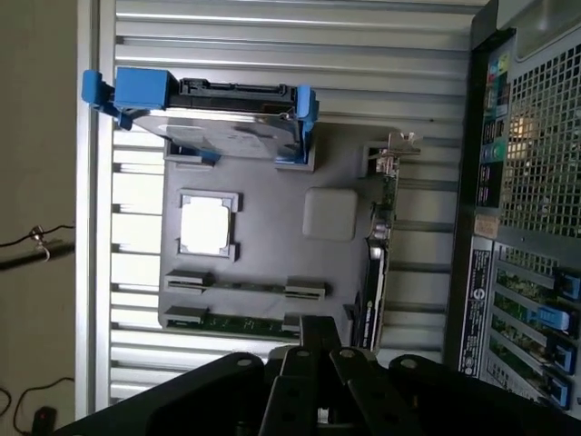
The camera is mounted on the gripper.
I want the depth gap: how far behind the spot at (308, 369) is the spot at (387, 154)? 0.135 m
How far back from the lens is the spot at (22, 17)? 1.248 m
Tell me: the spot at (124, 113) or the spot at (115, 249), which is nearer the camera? The spot at (124, 113)
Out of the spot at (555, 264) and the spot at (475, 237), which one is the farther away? The spot at (475, 237)
